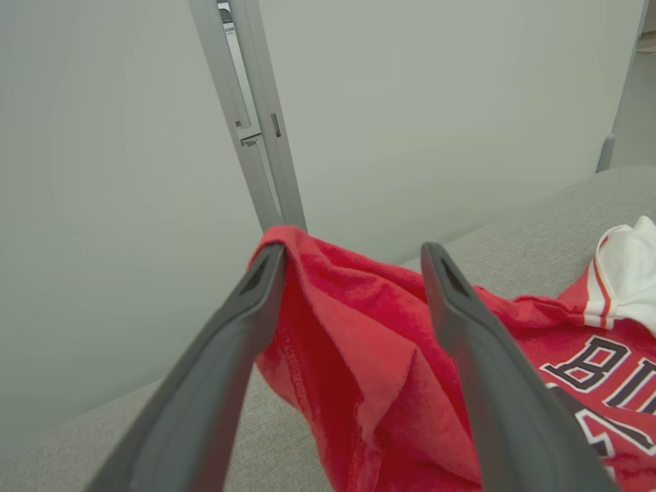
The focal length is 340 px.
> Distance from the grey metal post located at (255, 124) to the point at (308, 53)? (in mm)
Straight line: 125 millimeters.
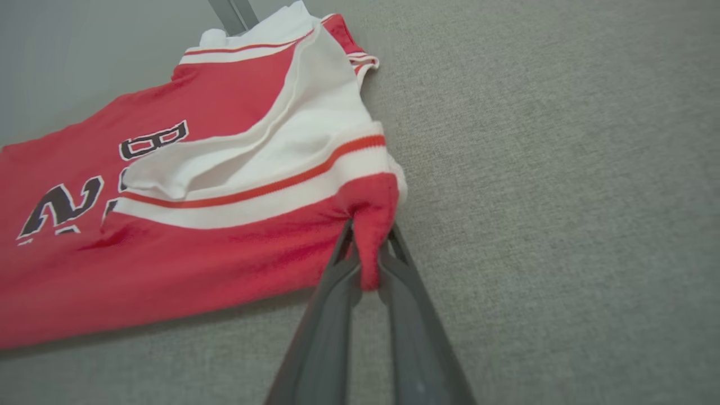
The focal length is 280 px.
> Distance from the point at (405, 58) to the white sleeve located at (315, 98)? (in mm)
Straight line: 87 millimeters.
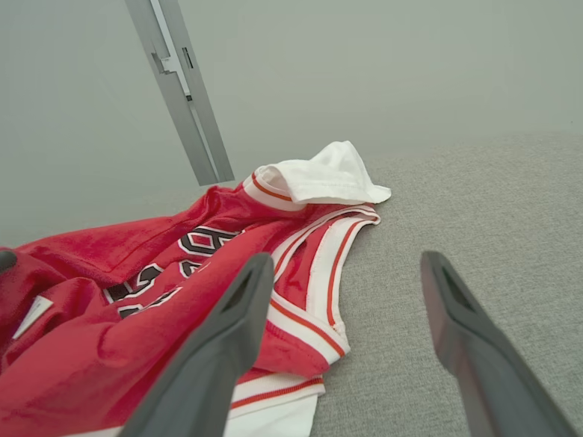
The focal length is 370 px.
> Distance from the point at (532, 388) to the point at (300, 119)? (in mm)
Straight line: 706 millimeters.
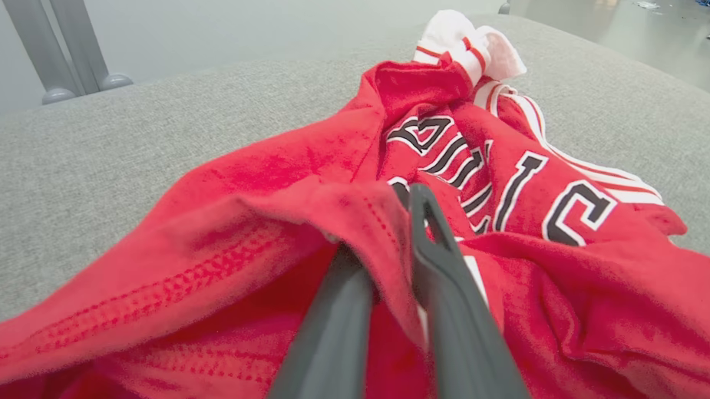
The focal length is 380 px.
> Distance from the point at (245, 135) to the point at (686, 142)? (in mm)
Straight line: 379 millimeters.
